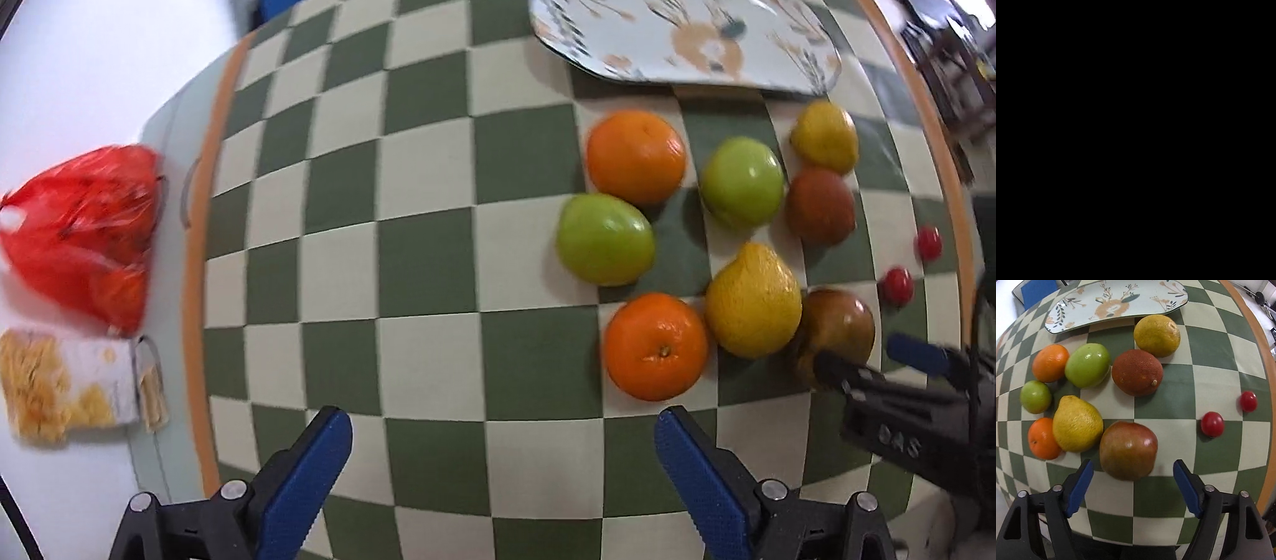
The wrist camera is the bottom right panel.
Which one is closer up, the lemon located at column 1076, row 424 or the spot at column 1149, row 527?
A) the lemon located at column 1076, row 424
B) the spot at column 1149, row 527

A) the lemon located at column 1076, row 424

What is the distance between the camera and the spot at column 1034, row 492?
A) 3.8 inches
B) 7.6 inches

B) 7.6 inches

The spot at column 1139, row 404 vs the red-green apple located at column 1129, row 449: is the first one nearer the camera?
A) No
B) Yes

A) No

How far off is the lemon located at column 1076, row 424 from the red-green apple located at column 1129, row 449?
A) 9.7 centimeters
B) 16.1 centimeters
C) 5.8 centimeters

C) 5.8 centimeters

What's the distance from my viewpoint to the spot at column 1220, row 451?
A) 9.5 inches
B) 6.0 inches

B) 6.0 inches

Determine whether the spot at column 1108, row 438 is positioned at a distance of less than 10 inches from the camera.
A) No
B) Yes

B) Yes

